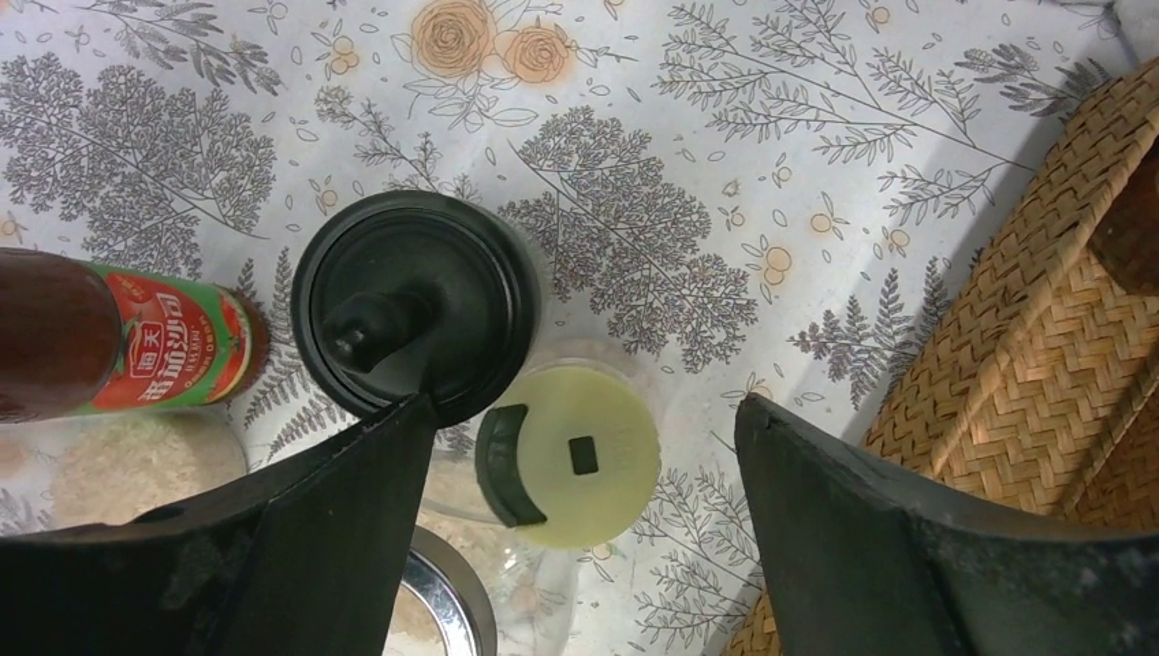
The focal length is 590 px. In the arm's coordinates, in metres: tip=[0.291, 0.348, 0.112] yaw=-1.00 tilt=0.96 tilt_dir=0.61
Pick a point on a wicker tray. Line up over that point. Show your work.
Wicker tray: pixel (1012, 409)
Where the gripper would land: (581, 407)
Error right in the image ~ 0.171 m
Error up in the image ~ -0.006 m
Image right, in the arm's axes = (cos(yaw), sin(yaw)) = (cos(-1.00), sin(-1.00)) = (0.540, -0.841)
Image up, in the arm's axes = (-sin(yaw), cos(yaw)) = (0.841, 0.540)
Move = error right * image right + error up * image up = 0.171 * (0.540, -0.841) + (-0.006) * (0.841, 0.540) = (0.087, -0.147) m
Target = tip + move = (0.291, 0.348) + (0.087, -0.147) = (0.378, 0.201) m
Distance to move = sqrt(0.087**2 + (-0.147)**2) = 0.171 m
Lined up to begin with (within 0.02 m)? 0.171 >= 0.02, so no
